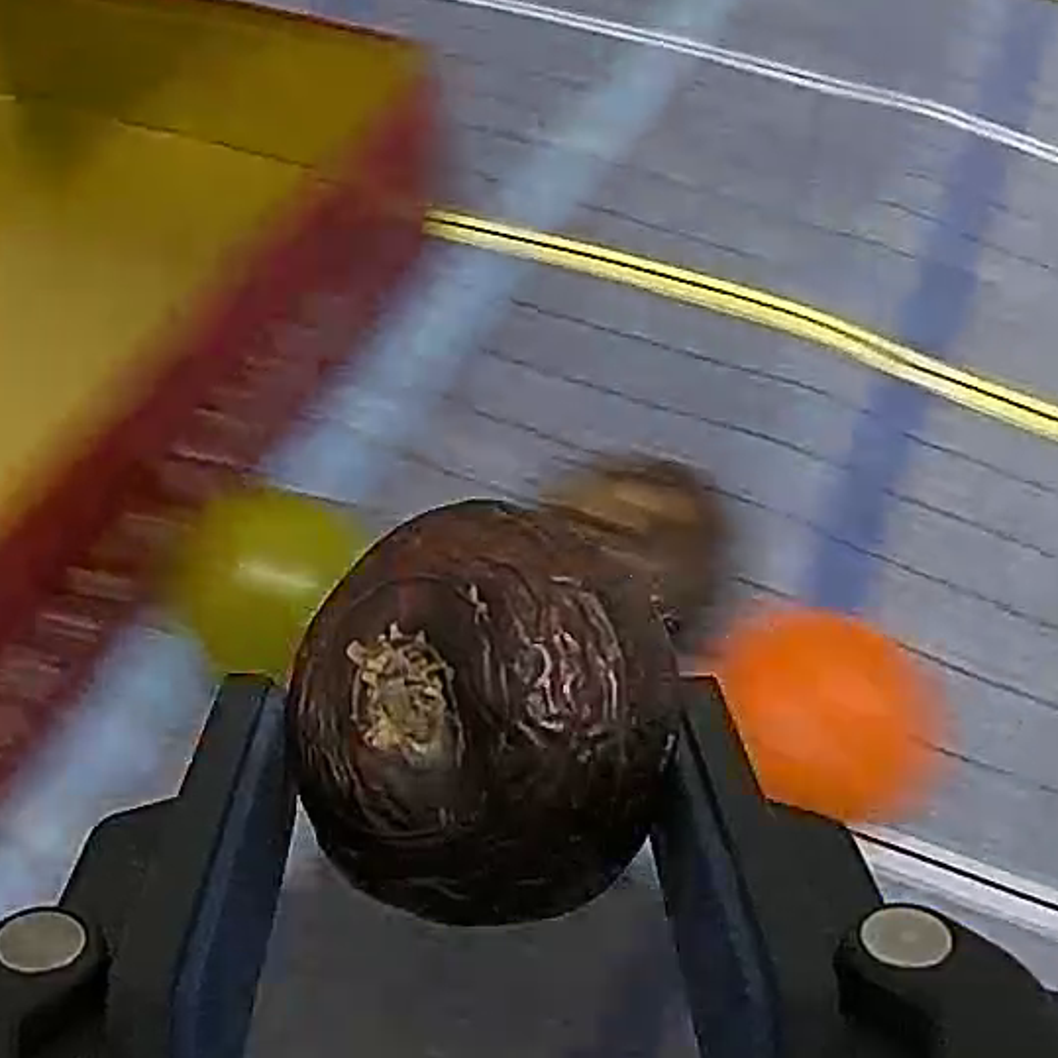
Rotate this picture by 180°. Which side is the orange at <841, 719> on relative to the dark brown wrinkled fruit at <479, 684>, right or left? -> Left.
Someone behind the camera is looking at the dark brown wrinkled fruit at <479, 684>. Which way should they turn their head to see the orange at <841, 719>, right or left? -> Right.
